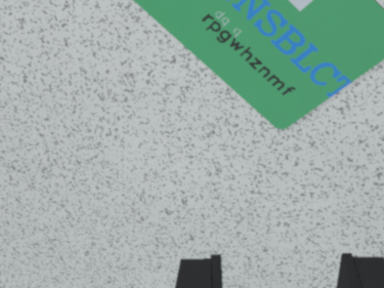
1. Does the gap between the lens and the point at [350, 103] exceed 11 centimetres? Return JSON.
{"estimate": true}
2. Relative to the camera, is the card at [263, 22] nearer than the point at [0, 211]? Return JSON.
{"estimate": true}
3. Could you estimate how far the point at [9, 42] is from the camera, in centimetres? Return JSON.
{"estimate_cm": 21.8}
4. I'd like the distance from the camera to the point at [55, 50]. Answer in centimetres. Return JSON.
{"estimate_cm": 21.4}
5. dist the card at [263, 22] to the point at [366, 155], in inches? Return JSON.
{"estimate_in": 2.3}
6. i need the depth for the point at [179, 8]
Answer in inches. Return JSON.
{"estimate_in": 7.4}
